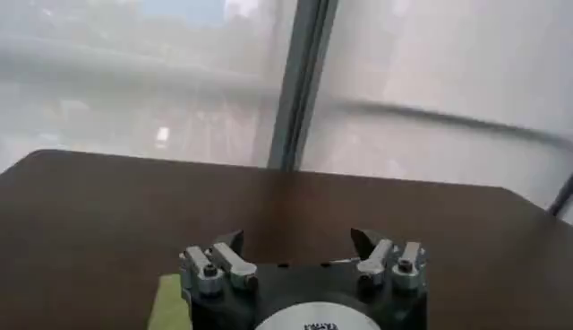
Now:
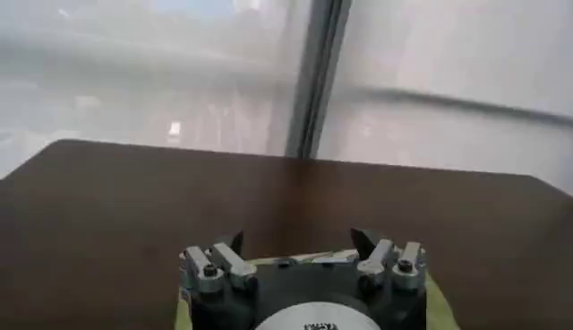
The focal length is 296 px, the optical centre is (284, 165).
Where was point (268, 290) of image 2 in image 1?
on the gripper
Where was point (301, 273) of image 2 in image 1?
on the gripper
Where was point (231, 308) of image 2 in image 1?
on the gripper
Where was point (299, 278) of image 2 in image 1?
on the gripper
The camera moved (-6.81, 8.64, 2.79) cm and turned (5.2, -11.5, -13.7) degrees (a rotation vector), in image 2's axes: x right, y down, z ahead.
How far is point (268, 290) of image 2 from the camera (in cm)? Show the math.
Match in image 1: it moves with the camera, so can't triangulate
Depth ≈ 12.4 cm
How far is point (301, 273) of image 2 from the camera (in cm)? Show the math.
Match in image 1: it moves with the camera, so can't triangulate
Depth ≈ 13.5 cm
